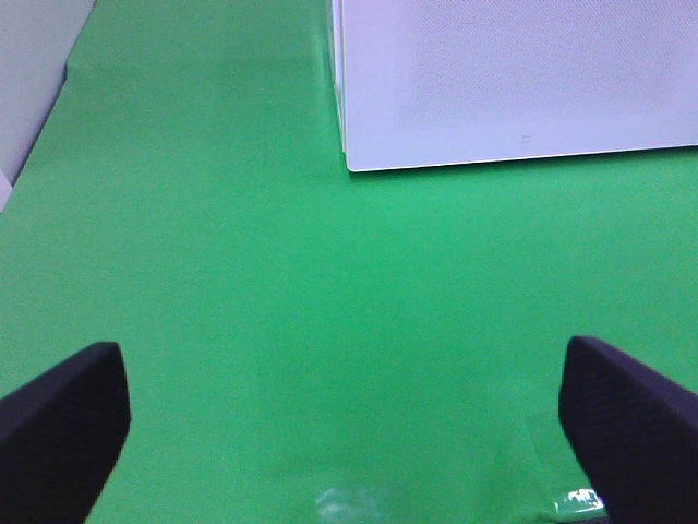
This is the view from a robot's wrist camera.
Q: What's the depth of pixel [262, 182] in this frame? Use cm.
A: About 56.3 centimeters from the camera.
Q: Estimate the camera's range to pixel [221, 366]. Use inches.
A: Estimated at 16.5 inches.
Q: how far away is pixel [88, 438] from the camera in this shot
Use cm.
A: Pixel [88, 438] sits about 10.3 centimeters away.
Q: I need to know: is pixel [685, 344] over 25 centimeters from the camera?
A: Yes
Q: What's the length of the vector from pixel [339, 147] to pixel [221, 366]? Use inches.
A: Best guess: 11.0 inches.
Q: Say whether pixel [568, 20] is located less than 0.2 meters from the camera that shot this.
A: No
